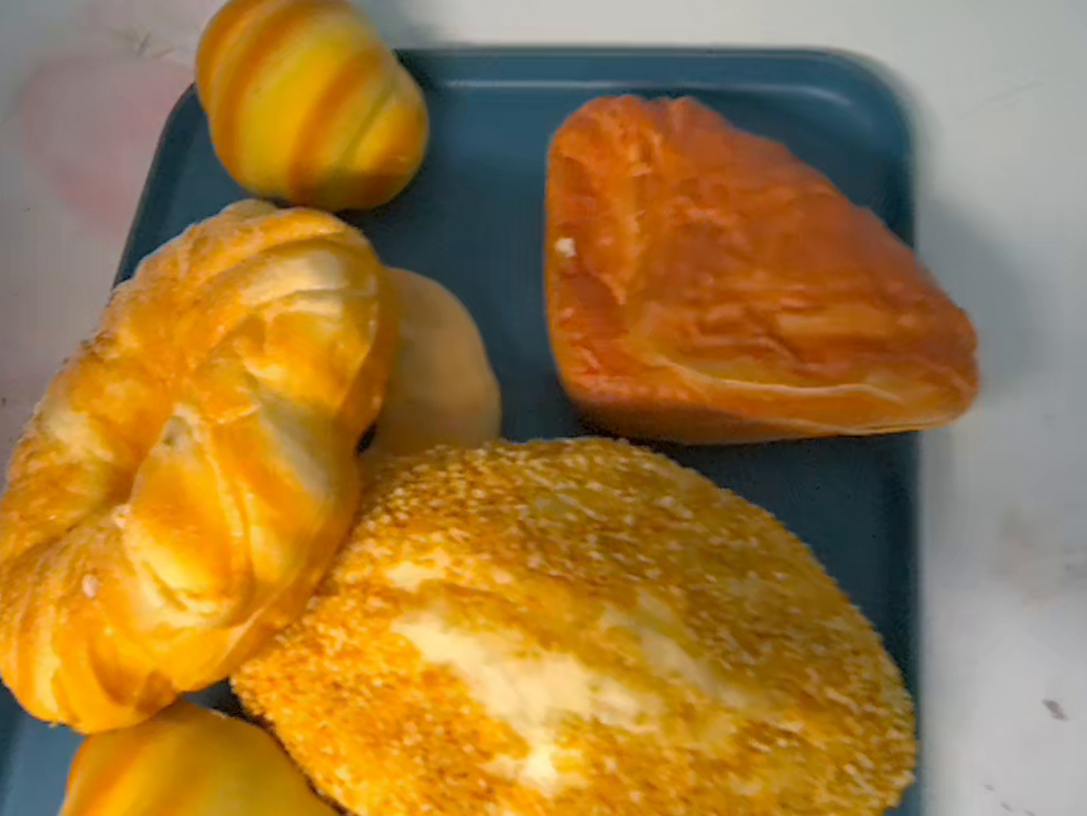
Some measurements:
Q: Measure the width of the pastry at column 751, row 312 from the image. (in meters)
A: 0.107 meters
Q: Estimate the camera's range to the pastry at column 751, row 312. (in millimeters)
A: 250 millimeters
